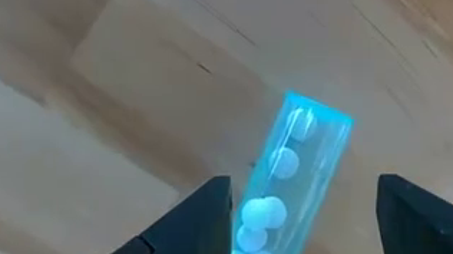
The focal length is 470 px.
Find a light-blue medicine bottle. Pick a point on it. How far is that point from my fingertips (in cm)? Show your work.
Where the fingertips would meet: pixel (314, 193), depth ≈ 10.9 cm
Light-blue medicine bottle: pixel (288, 200), depth ≈ 14.5 cm
Ahead = object depth − fingertip depth = 14.5 − 10.9 = 3.6 cm
Right of the fingertips ≈ -0.5 cm
Down from the fingertips ≈ 0.8 cm
Straight-line distance = √(ahead² + right² + down²) = √(3.6² + (-0.5)² + 0.8²) = 3.7 cm
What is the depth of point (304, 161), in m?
0.146
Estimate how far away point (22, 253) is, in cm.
13.8
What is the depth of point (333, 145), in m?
0.147
